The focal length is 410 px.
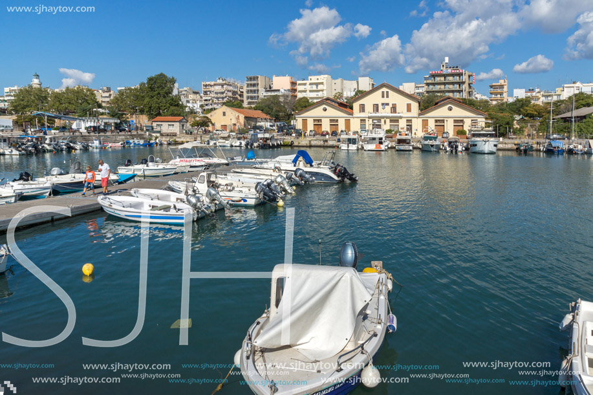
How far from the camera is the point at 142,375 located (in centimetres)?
798

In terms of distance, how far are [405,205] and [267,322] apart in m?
16.9

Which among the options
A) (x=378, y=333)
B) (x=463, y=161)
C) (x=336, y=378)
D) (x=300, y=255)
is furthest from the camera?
(x=463, y=161)

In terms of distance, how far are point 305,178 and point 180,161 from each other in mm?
12456

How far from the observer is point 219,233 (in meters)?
17.5

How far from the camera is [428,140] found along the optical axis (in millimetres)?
64750

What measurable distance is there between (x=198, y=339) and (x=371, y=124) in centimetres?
7233

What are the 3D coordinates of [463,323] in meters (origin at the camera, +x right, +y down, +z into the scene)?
(4.02, 3.04, 9.80)

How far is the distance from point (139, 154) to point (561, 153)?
61397 mm

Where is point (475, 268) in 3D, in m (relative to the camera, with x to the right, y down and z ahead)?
(5.78, 2.30, 13.14)

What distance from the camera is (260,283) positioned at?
12000 millimetres

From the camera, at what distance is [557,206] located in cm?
2253

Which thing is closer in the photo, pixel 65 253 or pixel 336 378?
pixel 336 378

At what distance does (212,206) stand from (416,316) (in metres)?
12.2

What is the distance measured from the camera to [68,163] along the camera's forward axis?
4700cm

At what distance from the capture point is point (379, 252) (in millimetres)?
14742

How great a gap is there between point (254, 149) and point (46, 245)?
188 feet

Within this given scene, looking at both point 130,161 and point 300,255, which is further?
point 130,161

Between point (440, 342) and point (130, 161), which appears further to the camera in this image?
point (130, 161)

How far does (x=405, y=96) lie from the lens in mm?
75000

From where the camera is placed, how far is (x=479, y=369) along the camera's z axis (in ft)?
26.8

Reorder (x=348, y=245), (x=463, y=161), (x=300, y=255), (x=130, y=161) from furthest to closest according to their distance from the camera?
(x=463, y=161) → (x=130, y=161) → (x=300, y=255) → (x=348, y=245)

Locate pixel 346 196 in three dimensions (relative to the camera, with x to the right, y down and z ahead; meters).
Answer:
(3.21, -0.04, 25.92)
